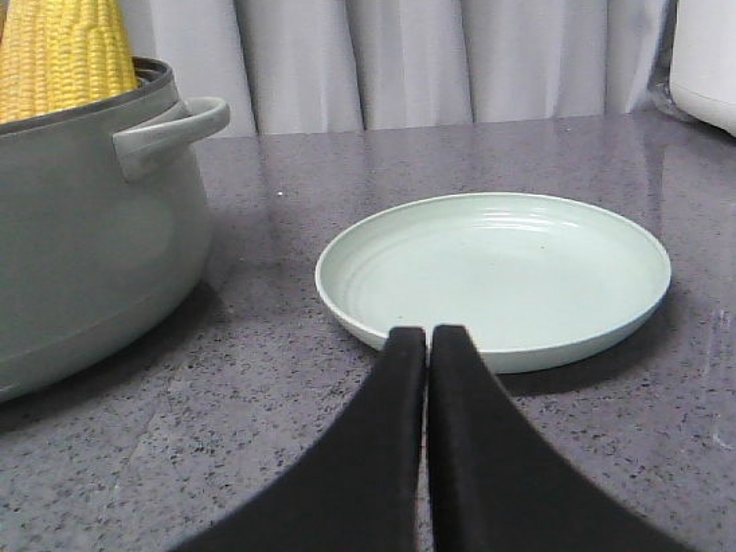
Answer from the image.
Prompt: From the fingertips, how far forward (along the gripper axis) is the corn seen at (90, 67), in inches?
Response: 11.0 in

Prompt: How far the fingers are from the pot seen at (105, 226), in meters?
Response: 0.246 m

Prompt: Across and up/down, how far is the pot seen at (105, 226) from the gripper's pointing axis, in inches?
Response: Left by 5.8 in, down by 1.9 in

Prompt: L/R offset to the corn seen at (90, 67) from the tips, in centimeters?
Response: Left by 18.3 cm

